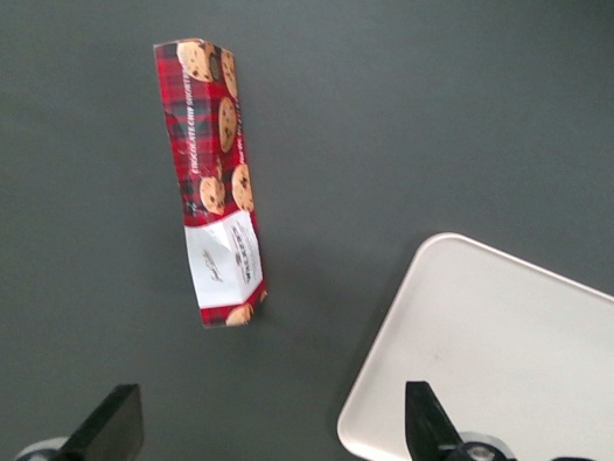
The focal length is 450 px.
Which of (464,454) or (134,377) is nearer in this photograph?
(464,454)

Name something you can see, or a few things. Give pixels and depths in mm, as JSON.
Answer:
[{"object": "cookie box", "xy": [210, 183], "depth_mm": 369}, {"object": "tray", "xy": [534, 361], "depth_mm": 475}]

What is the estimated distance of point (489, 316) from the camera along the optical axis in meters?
0.47

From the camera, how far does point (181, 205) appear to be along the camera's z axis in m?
0.46

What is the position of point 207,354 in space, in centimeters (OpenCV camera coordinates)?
(-10.9, 13.5, 49.0)

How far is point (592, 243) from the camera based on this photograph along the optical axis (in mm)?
449

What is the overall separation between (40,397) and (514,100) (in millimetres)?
596

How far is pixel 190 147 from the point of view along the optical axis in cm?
35.9

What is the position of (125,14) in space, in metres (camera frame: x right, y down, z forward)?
(-0.172, -0.204, 0.428)

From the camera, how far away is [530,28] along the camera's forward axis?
41.5cm

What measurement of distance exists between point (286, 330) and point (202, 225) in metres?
0.17

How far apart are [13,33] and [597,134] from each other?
56.7 centimetres

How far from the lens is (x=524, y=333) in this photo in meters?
0.47

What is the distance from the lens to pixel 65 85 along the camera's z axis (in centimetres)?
44.3

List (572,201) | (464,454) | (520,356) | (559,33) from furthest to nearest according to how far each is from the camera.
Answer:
(520,356), (572,201), (559,33), (464,454)

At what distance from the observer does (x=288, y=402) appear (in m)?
0.50

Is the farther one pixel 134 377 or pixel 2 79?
pixel 134 377

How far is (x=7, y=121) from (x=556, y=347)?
0.61m
